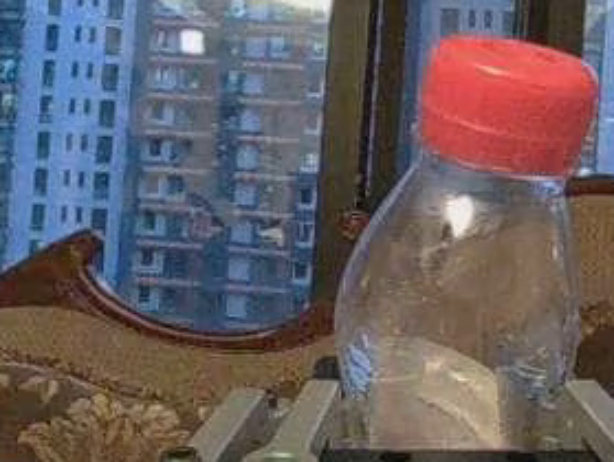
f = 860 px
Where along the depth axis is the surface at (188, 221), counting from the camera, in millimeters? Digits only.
2517
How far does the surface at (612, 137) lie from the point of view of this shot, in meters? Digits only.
2.285
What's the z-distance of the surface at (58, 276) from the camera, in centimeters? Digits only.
176.9
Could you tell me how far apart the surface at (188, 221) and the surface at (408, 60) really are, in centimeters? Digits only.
79.2
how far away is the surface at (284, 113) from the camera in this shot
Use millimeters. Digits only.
2456
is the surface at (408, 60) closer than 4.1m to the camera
Yes
